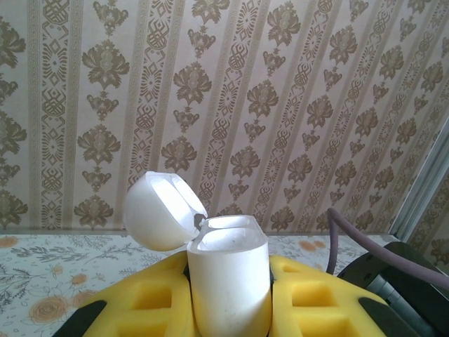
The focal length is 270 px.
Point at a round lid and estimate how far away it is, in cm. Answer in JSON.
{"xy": [160, 210], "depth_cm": 7.0}
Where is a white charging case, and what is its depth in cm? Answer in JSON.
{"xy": [232, 281], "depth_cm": 6.7}
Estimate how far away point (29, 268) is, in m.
0.393
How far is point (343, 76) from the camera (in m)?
0.571
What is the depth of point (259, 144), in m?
0.575
